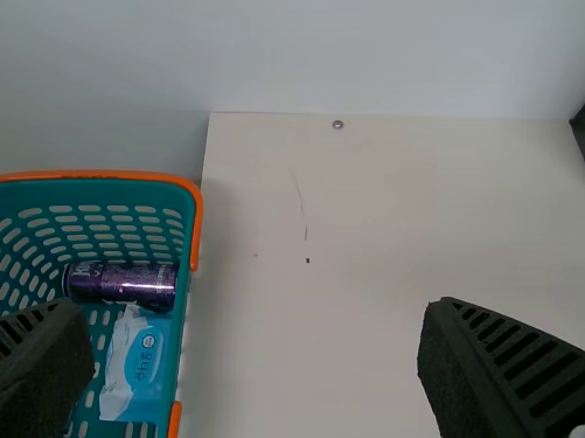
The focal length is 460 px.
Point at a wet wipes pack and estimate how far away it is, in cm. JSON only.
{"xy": [130, 395], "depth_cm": 53.6}
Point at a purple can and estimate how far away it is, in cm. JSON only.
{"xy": [145, 284], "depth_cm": 58.2}
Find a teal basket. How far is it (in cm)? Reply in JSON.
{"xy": [8, 236], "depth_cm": 53.5}
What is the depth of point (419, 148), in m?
0.58
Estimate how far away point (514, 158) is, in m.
0.58
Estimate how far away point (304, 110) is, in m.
0.61
